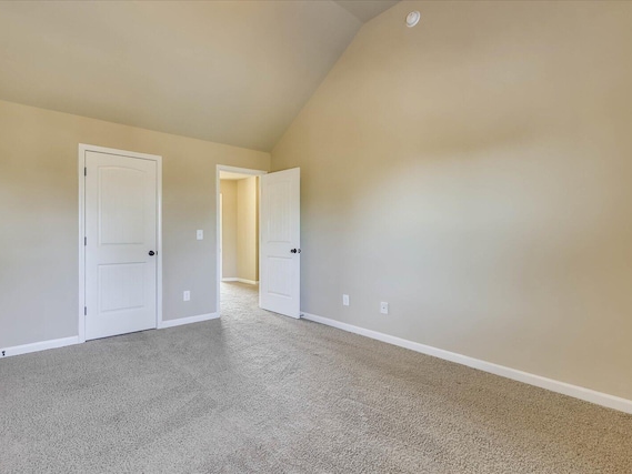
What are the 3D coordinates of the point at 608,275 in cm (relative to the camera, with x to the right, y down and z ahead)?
(200, 27, 216)

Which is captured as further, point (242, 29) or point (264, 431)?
point (242, 29)

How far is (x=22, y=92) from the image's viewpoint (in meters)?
2.86

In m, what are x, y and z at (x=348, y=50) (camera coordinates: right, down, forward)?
(0.38, -2.23, 3.69)

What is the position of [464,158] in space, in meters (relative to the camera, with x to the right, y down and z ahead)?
(1.33, -0.70, 2.78)

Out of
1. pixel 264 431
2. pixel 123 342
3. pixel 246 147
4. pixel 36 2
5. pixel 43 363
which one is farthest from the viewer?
pixel 246 147

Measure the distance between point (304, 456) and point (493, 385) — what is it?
1.65m

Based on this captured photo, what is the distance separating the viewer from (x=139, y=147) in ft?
12.1

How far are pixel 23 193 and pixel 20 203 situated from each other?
0.34 feet

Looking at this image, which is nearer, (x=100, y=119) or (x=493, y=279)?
(x=493, y=279)

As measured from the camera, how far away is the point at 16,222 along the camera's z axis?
116 inches

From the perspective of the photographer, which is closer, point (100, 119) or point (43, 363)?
point (43, 363)

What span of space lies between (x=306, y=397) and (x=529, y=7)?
134 inches

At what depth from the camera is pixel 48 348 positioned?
3093mm

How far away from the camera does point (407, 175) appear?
3177mm

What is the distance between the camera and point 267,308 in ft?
15.4

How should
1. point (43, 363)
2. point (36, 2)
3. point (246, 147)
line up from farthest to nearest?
1. point (246, 147)
2. point (43, 363)
3. point (36, 2)

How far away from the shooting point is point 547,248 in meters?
2.38

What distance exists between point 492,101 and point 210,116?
3.09 m

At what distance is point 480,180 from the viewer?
2693mm

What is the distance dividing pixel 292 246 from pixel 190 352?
183cm

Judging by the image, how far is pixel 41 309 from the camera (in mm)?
3076

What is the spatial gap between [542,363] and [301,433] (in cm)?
194
